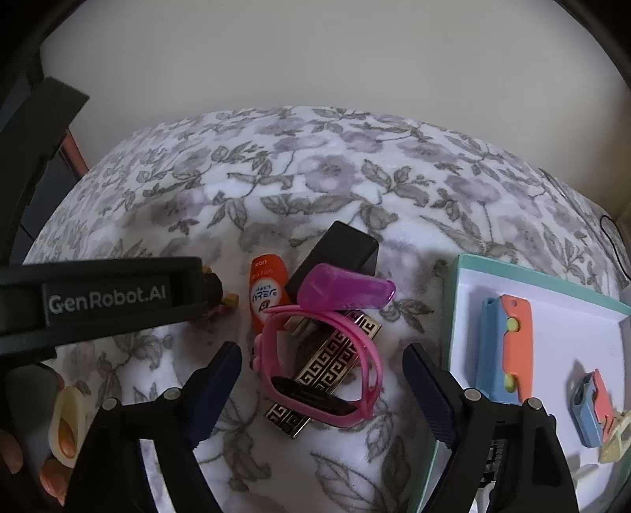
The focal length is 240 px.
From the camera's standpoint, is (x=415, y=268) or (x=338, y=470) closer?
(x=338, y=470)

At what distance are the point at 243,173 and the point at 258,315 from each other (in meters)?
0.179

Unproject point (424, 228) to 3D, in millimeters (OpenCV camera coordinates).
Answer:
(80, -38, 171)

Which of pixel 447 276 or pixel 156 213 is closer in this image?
pixel 447 276

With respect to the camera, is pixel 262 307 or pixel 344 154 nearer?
pixel 262 307

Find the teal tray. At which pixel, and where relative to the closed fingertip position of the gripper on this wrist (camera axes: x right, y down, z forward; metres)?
(449,316), offset (0.072, -0.015, -0.007)

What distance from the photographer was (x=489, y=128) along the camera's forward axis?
0.268 meters

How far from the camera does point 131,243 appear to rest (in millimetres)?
204

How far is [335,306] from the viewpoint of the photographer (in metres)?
0.100

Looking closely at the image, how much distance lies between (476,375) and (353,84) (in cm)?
42.6

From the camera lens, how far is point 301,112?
32.7 centimetres

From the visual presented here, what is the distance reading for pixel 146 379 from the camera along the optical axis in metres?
0.131

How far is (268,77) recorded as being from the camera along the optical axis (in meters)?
0.328

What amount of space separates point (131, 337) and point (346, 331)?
17.4 centimetres

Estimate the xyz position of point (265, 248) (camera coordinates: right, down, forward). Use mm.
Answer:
(-42, -23, 183)

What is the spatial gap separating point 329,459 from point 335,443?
11 mm

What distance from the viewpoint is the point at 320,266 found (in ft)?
0.296

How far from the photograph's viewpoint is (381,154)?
0.800 feet
